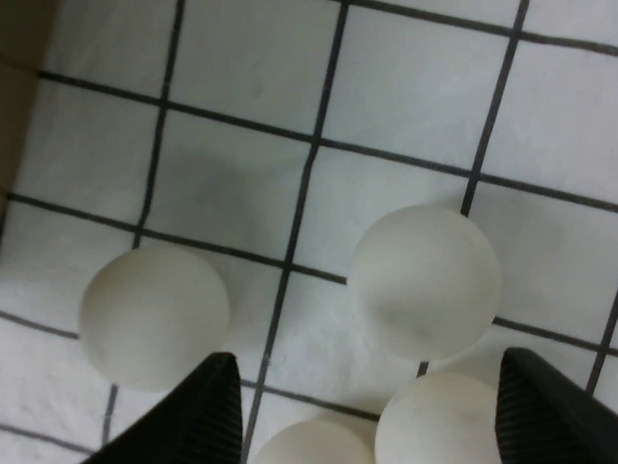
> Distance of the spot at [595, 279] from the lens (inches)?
6.2
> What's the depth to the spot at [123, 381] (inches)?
6.1
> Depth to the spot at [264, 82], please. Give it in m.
0.171
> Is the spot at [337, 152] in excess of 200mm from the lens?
no
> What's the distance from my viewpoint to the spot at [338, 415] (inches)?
7.1
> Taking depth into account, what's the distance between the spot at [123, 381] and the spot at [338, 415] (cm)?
6.5
